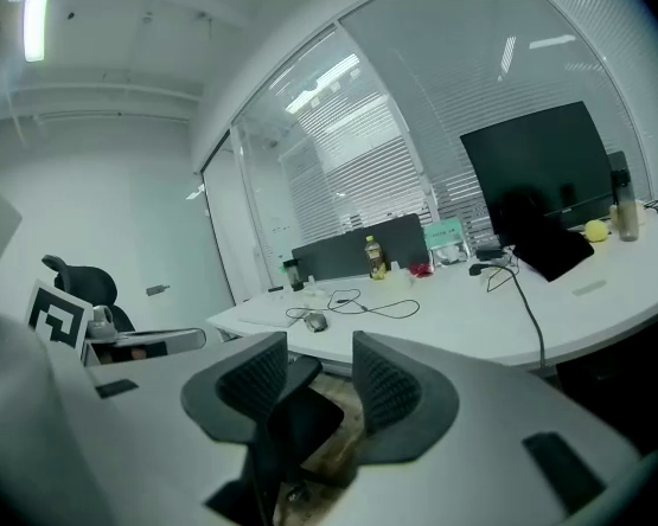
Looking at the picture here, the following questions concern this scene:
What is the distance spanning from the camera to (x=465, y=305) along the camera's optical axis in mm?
384

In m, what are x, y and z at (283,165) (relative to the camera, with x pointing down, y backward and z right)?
(-0.706, -1.155, -0.320)

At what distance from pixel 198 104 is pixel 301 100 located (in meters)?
2.112

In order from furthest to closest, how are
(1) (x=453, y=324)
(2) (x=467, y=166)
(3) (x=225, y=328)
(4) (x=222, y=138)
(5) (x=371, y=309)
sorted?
1. (4) (x=222, y=138)
2. (3) (x=225, y=328)
3. (2) (x=467, y=166)
4. (5) (x=371, y=309)
5. (1) (x=453, y=324)

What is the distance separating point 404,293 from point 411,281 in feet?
0.351

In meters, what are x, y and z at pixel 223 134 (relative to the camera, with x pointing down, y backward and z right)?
(-1.302, -1.375, -1.065)

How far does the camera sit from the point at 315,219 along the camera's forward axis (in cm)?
110.9

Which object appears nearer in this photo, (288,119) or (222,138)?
(288,119)

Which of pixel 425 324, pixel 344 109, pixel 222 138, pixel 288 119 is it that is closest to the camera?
pixel 425 324

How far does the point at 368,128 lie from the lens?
2.574 feet

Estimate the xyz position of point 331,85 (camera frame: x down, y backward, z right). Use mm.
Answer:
(-1072, -797, 35)

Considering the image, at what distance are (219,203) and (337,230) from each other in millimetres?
1634

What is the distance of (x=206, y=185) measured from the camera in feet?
6.166

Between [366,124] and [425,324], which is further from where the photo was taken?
[366,124]

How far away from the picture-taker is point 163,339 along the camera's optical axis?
0.134 meters

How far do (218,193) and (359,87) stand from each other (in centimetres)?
184.9

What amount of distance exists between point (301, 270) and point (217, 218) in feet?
4.951

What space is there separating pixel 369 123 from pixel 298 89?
2.119 ft

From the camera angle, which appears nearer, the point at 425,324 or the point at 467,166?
the point at 425,324

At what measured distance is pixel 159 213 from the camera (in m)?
1.408

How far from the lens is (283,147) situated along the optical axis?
1.109 m

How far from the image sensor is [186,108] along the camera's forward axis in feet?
5.092

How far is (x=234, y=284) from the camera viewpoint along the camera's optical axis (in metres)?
2.048
